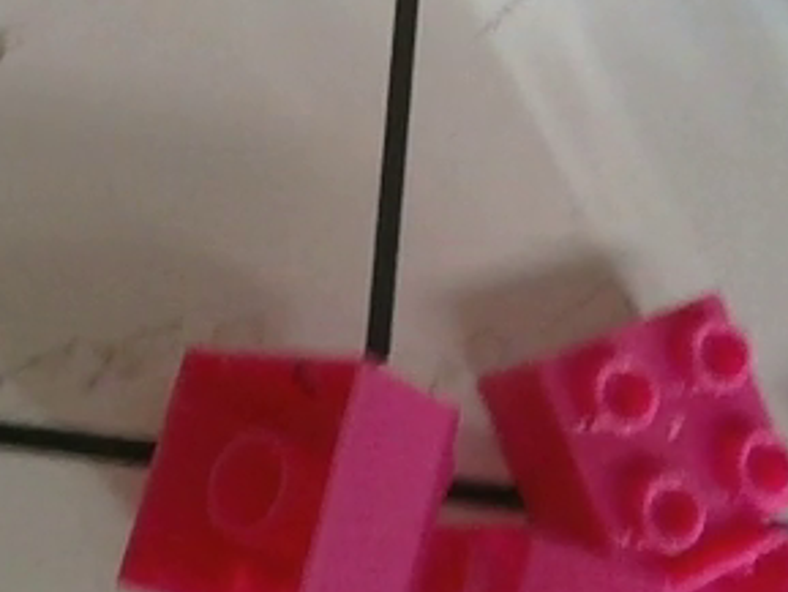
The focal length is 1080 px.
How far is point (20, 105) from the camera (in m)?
0.151
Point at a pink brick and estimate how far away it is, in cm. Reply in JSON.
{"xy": [644, 451], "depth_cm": 14.3}
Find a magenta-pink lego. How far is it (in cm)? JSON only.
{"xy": [301, 473], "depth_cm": 12.1}
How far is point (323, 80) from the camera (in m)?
0.163
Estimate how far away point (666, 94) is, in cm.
17.9
